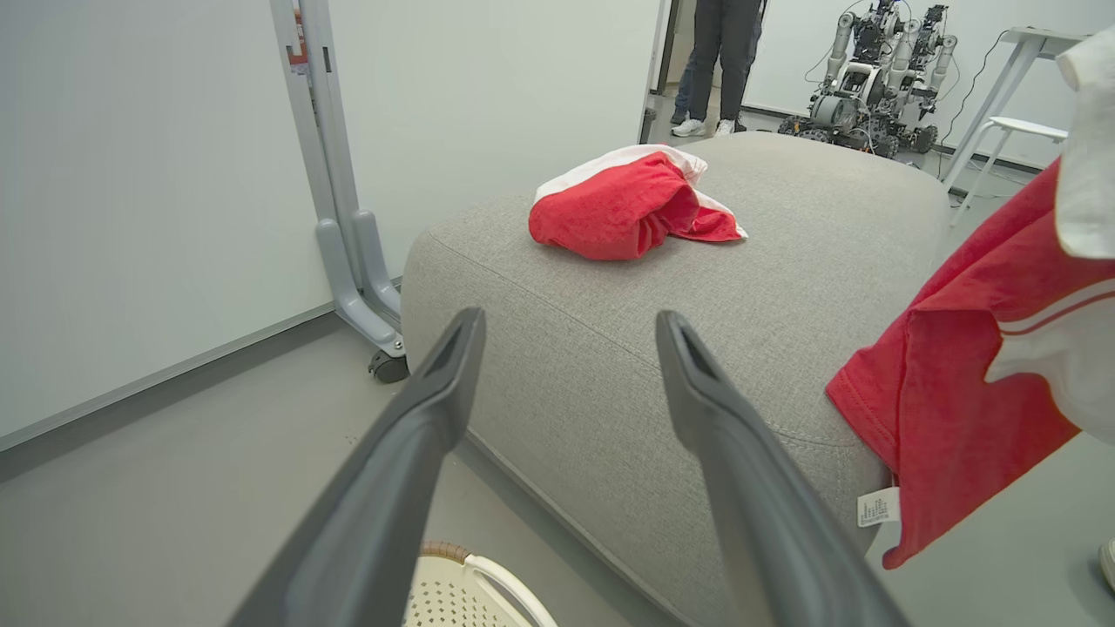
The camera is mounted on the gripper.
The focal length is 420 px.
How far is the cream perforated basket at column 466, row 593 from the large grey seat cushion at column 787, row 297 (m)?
around 0.403 m
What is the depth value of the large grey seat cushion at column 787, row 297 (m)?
around 0.387 m
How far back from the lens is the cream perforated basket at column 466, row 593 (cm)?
around 38.4 cm
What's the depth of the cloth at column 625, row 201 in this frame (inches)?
around 14.8 in
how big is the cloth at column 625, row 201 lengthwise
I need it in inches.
around 6.4 in
